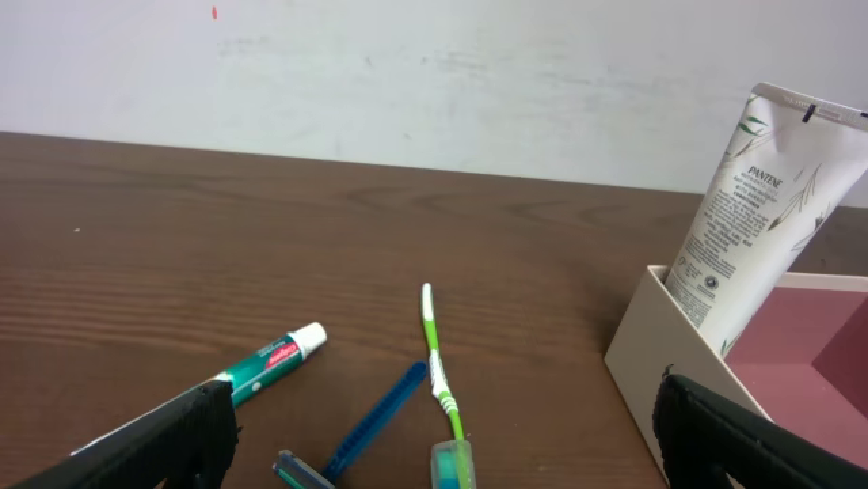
| the tube at <794, 162> left-right relation to gripper | right |
| camera depth of the tube at <794, 162> | 21.6 cm |
| gripper line to the tube at <794, 162>, vertical (wrist cam) | up: 1.4 cm |
